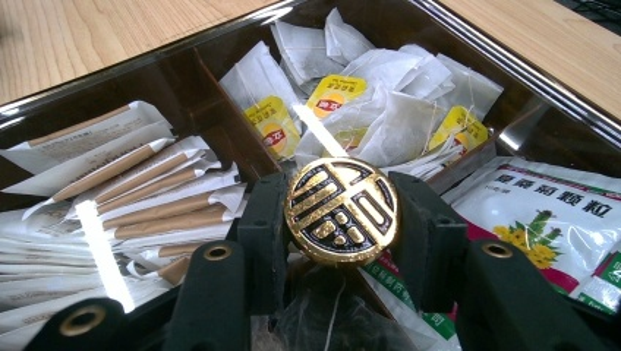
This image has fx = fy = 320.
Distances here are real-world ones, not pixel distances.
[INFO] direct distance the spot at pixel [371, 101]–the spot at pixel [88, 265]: 0.129 m
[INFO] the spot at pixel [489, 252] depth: 0.066 m
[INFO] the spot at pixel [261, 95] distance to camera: 0.167 m
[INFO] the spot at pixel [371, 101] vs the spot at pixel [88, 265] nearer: The spot at pixel [88, 265]
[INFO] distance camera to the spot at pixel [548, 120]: 0.152 m
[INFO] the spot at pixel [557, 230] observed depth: 0.121 m
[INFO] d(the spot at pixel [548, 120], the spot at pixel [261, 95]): 0.142 m
